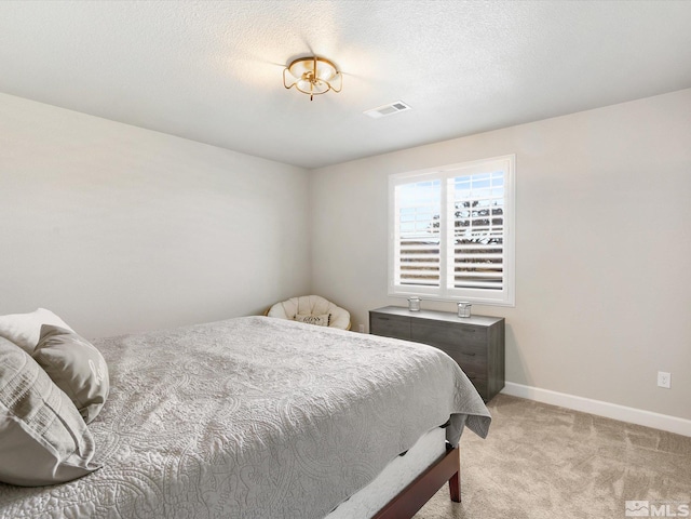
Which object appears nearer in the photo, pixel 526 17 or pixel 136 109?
pixel 526 17

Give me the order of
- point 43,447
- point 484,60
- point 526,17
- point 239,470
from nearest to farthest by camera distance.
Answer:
1. point 43,447
2. point 239,470
3. point 526,17
4. point 484,60

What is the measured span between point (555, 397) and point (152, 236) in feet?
12.9

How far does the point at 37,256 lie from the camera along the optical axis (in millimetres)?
2908

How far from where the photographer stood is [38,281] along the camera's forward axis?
2.91 m

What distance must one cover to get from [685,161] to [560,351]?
1693mm

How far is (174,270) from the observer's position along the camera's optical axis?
3.73 m

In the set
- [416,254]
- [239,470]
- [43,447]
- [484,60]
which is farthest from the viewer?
[416,254]

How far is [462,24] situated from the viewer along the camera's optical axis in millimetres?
1915

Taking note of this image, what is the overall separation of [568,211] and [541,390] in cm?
158

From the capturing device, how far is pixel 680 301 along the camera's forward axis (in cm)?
270

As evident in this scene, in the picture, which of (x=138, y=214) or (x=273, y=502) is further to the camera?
(x=138, y=214)

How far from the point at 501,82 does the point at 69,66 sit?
281cm

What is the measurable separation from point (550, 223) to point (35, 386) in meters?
3.51

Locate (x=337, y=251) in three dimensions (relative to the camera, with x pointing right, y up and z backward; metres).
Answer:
(-0.10, 0.10, -4.84)

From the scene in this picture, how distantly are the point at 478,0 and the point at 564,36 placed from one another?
2.01ft

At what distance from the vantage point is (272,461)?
1117 mm

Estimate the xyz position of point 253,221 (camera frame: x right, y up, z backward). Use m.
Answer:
(-1.09, 0.45, -4.43)

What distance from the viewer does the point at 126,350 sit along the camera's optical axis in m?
2.11

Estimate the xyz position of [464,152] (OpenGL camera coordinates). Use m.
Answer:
(1.19, 1.06, -3.74)

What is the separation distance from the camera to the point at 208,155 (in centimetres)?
401

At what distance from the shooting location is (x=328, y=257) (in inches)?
195

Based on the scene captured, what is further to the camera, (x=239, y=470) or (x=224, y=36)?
(x=224, y=36)
